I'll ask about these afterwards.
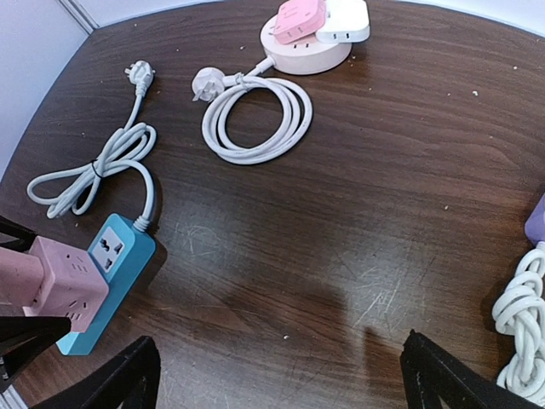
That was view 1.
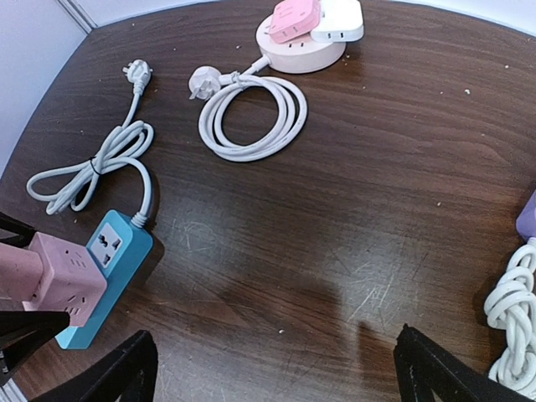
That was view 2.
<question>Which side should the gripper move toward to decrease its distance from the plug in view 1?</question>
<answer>left</answer>
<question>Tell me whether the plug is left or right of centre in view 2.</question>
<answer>left</answer>
